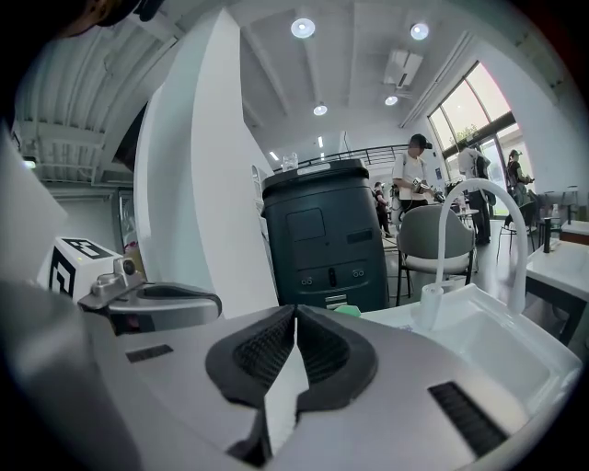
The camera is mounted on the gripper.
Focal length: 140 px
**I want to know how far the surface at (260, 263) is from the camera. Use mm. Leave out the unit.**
411

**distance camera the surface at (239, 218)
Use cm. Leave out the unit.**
34.4

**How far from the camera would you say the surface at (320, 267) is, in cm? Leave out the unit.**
58.5

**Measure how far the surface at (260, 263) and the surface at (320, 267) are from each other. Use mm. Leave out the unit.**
280

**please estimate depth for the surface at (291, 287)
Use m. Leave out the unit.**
0.620

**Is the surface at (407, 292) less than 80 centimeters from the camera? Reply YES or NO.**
NO.

